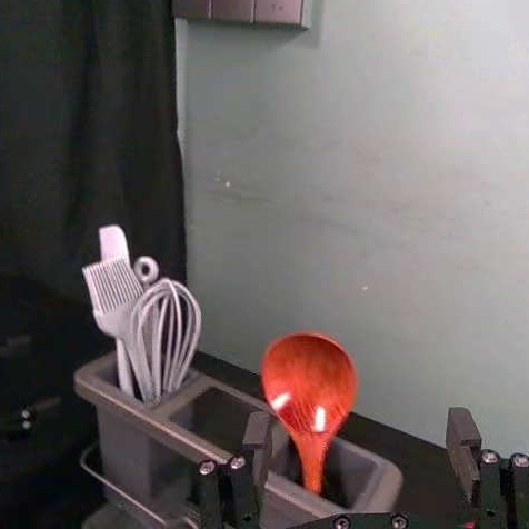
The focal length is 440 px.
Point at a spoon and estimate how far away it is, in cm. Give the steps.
Location: (309, 386)
Edge pixels: (282, 423), (357, 390)
Size in pixels = √((357 − 282)² + (423 − 390)²) = 82 px
Actual size ≈ 5.2 cm
Distance = focal length × actual size / size in pixels = 440 × 5.2 / 82 = 27.9 cm
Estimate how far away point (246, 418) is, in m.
0.310
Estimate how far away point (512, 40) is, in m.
0.622
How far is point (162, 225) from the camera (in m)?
0.907
